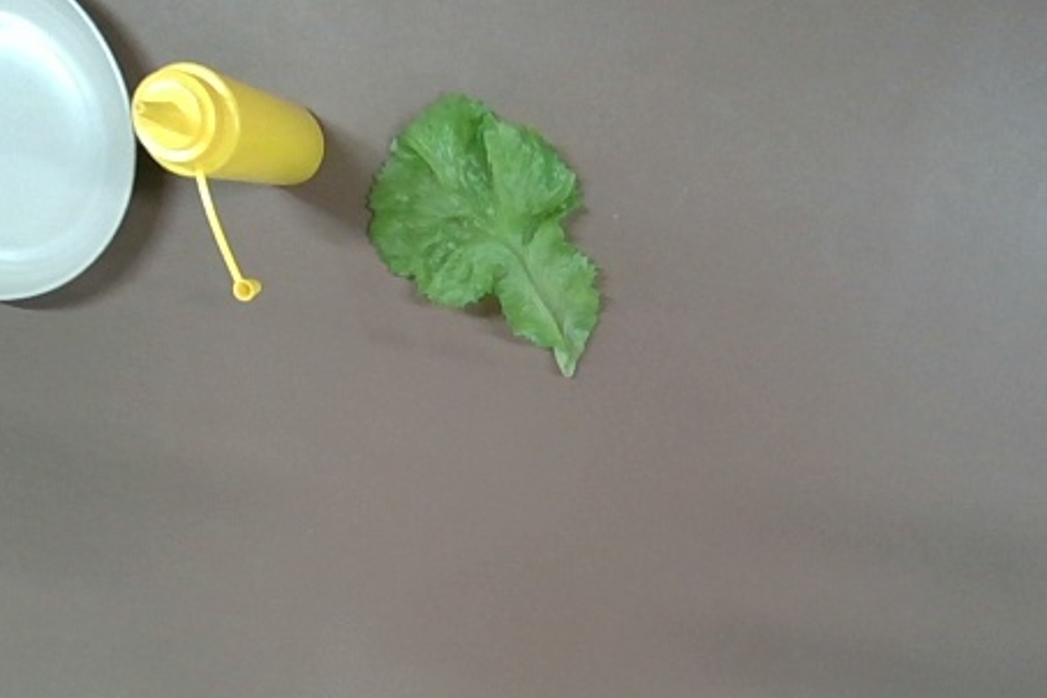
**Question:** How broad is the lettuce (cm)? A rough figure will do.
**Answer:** 14

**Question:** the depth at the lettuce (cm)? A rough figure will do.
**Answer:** 52

